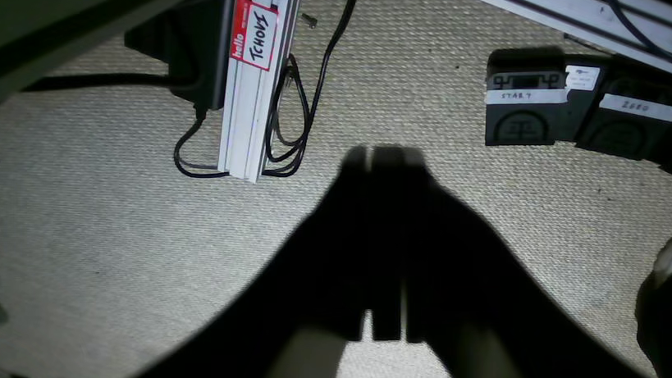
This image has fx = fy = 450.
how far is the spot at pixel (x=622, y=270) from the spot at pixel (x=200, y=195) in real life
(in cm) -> 73.5
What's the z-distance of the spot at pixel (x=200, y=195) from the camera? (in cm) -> 81.4
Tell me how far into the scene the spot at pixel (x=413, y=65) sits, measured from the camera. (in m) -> 0.589
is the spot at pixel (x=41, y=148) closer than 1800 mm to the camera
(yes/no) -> Yes.
